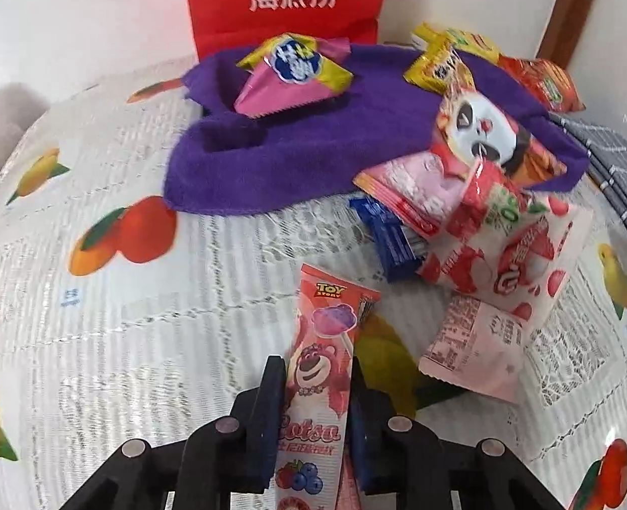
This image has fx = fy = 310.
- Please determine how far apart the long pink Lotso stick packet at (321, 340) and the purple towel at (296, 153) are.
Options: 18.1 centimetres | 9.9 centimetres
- 9.9 centimetres
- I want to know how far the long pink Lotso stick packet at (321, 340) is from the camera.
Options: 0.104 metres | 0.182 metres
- 0.104 metres
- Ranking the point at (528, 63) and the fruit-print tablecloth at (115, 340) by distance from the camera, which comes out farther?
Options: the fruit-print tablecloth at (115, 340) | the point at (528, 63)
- the point at (528, 63)
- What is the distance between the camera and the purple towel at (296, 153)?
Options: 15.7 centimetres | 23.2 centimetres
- 15.7 centimetres
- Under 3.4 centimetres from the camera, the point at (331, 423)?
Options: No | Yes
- No
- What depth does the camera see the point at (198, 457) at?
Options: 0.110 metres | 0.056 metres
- 0.056 metres
